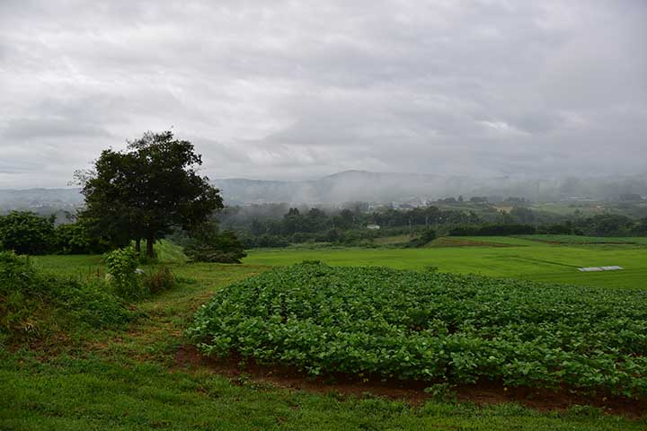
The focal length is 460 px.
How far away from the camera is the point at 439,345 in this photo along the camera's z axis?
7.70 metres

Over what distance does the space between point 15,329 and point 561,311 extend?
1226 cm

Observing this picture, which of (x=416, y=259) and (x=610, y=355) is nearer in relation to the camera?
(x=610, y=355)

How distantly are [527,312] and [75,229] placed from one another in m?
25.9

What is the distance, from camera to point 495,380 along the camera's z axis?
24.9 ft

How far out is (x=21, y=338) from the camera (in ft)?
26.9

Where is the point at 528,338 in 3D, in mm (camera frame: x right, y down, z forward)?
(4302, 2570, 9648)

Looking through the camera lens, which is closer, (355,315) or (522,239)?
(355,315)

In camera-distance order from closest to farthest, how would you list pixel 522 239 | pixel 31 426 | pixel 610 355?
pixel 31 426 < pixel 610 355 < pixel 522 239

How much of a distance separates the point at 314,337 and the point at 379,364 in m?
1.33

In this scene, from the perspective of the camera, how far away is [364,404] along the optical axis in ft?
22.0

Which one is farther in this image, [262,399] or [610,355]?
[610,355]

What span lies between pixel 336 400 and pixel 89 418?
3.31m

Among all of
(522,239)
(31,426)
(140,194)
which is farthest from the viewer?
(522,239)

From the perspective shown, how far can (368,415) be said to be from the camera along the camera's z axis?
6395mm

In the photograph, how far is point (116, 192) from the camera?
84.0 feet

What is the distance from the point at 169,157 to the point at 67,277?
13869 millimetres

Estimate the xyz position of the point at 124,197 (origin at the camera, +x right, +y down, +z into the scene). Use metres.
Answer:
(-11.09, -1.03, 25.66)

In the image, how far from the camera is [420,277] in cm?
1781

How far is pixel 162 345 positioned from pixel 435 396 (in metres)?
5.28

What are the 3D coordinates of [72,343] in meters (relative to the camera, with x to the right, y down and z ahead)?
(-4.61, 2.35, 8.45)

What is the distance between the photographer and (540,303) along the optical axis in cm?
1271

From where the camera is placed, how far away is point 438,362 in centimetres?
738
